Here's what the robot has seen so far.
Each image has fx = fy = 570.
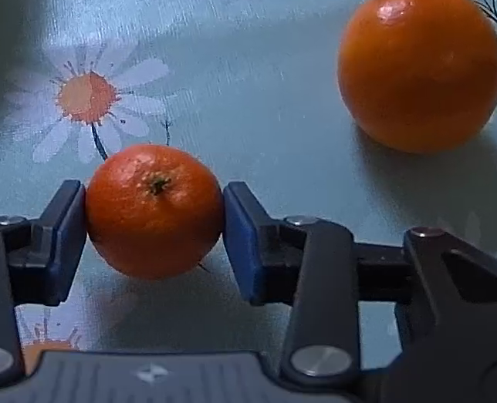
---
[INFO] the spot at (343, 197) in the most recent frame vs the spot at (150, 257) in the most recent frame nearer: The spot at (150, 257) in the most recent frame.
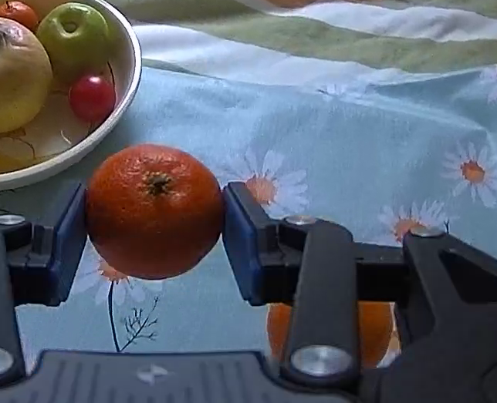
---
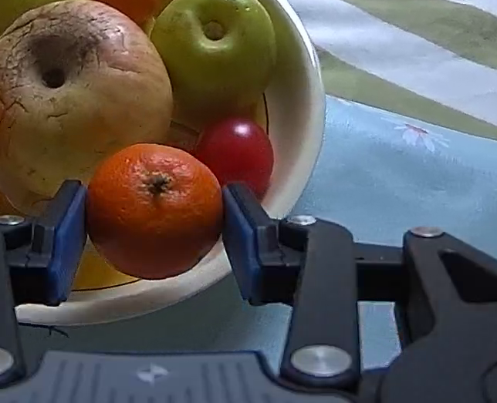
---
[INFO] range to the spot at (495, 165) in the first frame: 210 mm.
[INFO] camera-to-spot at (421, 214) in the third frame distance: 241 mm.
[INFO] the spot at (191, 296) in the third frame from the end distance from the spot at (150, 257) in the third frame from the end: 45 mm.
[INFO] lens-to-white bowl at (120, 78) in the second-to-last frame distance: 364 mm.
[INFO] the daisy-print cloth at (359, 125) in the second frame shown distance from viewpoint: 393 mm.
